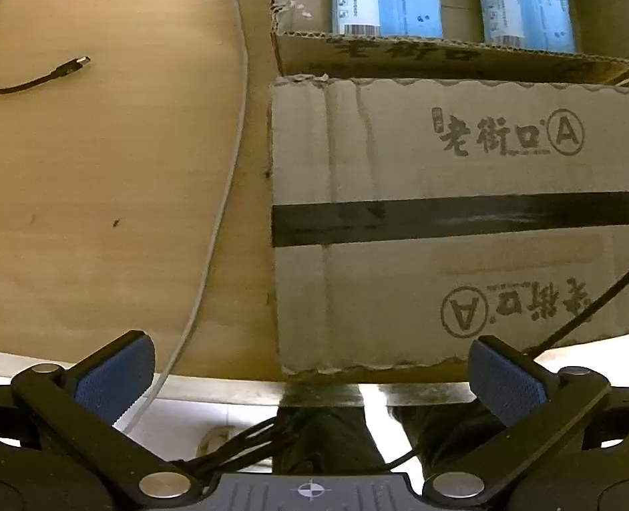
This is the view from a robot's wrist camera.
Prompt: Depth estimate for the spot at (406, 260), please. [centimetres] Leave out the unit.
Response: 21.2

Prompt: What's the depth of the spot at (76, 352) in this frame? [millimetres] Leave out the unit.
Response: 291

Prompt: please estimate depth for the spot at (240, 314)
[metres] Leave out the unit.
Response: 0.294

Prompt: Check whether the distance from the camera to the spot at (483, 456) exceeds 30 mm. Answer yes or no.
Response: yes

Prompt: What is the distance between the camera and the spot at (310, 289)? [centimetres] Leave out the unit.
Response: 21.0

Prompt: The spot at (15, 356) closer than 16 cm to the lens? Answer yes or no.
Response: no

